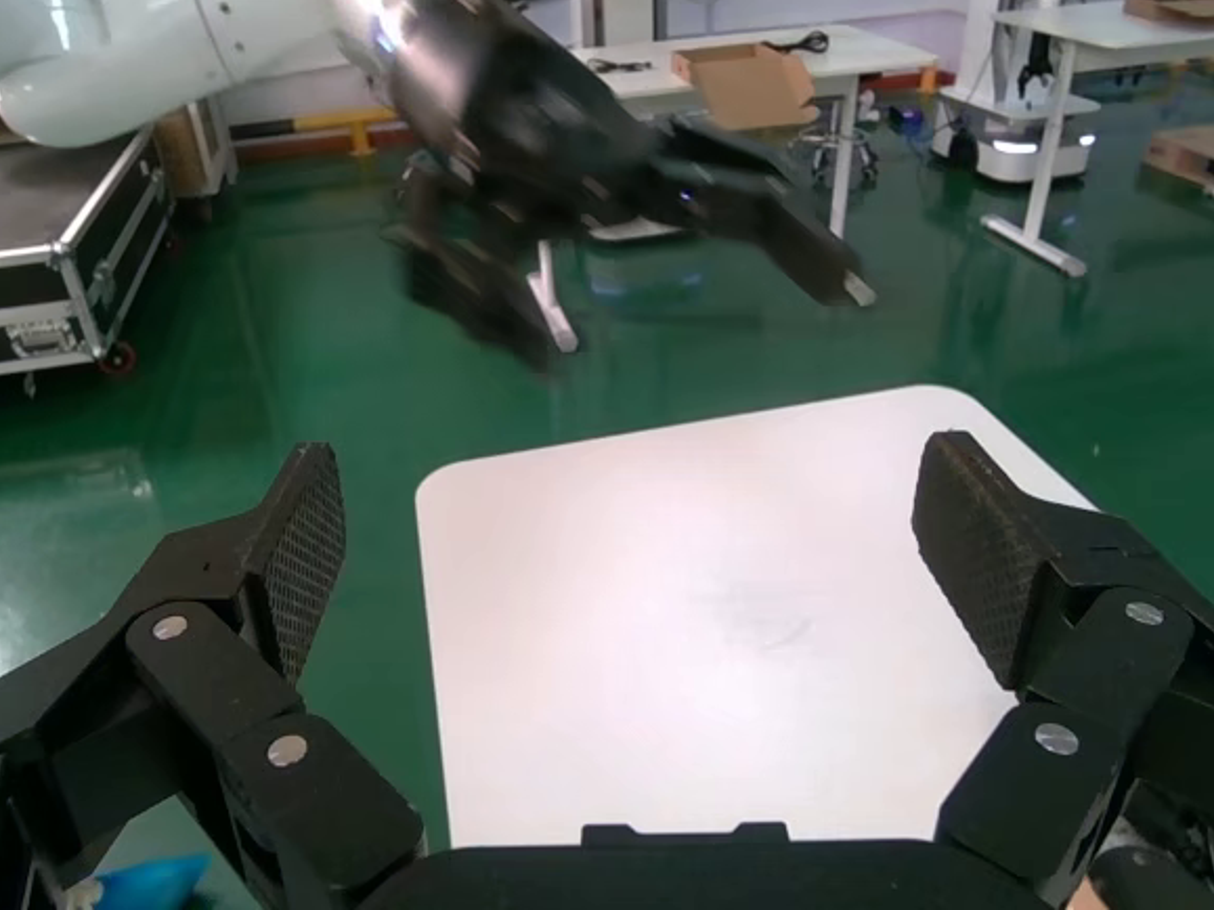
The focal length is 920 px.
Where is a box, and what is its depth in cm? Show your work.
Position in the image: (751, 80)
Edge pixels: (699, 91), (812, 80)
Size in the image = √((812 - 699)² + (91 - 80)²) = 114 px
True size ≈ 28.6 cm
Depth = focal length × true size / size in the image = 920 × 28.6 / 114 = 230.8 cm
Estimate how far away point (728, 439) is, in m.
0.93
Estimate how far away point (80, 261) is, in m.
2.38
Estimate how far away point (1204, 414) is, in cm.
219.7
